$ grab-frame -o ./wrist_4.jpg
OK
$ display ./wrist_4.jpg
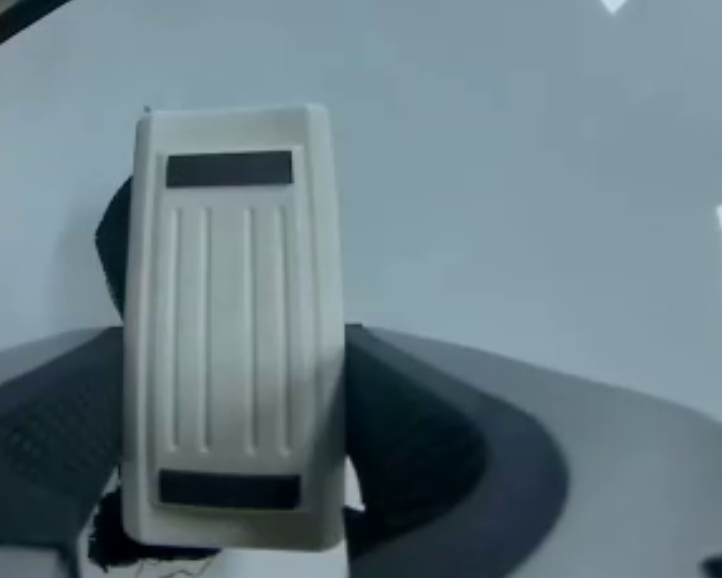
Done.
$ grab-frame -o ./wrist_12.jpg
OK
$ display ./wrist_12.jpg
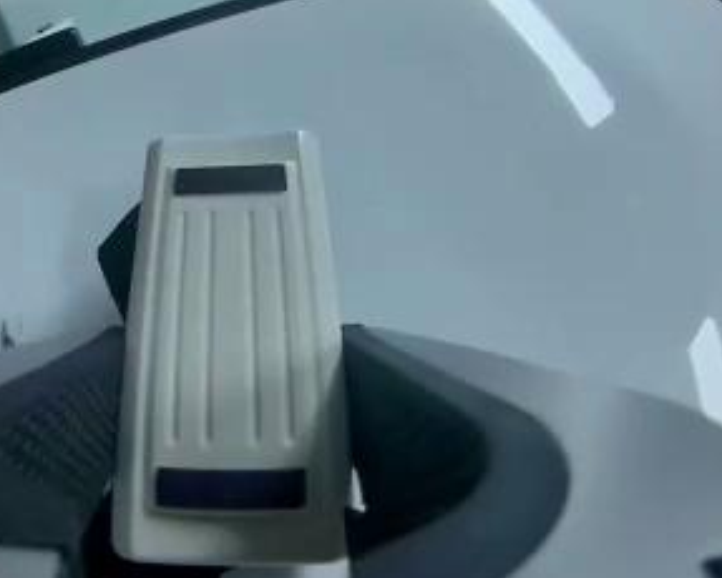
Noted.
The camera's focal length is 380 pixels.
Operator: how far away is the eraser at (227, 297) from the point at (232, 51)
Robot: Roughly 16.7 centimetres.
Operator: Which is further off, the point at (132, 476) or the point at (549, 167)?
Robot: The point at (549, 167).
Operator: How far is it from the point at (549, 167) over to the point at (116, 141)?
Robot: Roughly 20.4 centimetres.
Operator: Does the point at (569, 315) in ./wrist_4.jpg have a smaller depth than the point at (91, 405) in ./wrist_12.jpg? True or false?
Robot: False.
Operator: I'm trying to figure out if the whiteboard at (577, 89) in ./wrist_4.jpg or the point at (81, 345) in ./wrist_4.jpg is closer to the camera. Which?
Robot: The point at (81, 345) in ./wrist_4.jpg.
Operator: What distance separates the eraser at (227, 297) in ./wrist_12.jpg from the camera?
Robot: Roughly 10.3 centimetres.
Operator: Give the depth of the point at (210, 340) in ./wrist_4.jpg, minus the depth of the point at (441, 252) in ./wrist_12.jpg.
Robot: -5.7 centimetres.
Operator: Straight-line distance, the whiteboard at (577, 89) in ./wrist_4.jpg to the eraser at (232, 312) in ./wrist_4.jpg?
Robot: Roughly 17.9 centimetres.
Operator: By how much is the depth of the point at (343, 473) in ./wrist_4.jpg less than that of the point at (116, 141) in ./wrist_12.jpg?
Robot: 5.9 centimetres.
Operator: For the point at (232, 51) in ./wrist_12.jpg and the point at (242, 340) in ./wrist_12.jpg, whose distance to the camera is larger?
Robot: The point at (232, 51) in ./wrist_12.jpg.
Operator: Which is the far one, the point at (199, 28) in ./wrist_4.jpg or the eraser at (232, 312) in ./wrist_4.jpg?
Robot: The point at (199, 28) in ./wrist_4.jpg.
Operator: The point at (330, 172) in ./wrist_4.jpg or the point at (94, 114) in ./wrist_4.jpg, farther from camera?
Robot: The point at (94, 114) in ./wrist_4.jpg.
